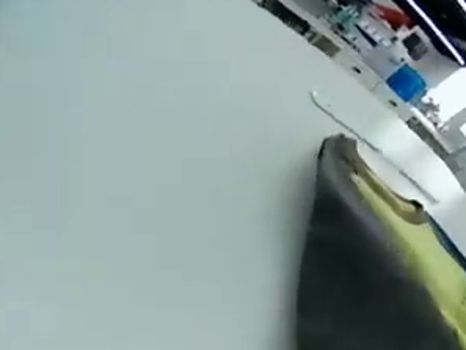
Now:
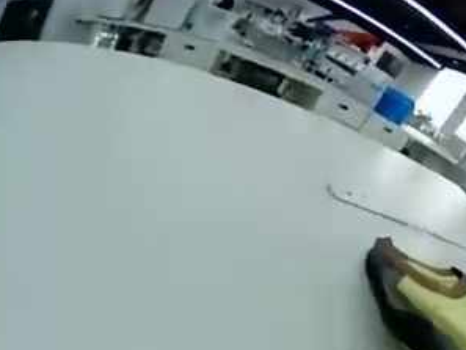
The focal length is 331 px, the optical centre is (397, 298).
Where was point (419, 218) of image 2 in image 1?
[394, 157]
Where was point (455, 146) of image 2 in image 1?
[455, 139]
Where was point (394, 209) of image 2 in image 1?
[371, 139]
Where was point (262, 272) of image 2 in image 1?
[214, 111]
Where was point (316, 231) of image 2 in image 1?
[283, 112]
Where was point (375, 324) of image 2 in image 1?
[310, 191]
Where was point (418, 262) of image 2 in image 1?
[378, 178]
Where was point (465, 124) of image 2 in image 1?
out of view
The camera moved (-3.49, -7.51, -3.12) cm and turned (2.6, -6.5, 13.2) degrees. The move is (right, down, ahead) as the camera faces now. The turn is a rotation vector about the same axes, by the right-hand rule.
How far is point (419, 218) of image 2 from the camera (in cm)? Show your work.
Same point in image 1: (394, 157)
Lens distortion: too large to triangulate
Depth ≈ 56.9 cm
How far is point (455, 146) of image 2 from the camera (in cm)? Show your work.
Same point in image 1: (455, 139)
Lens distortion: too large to triangulate
Depth ≈ 363.4 cm
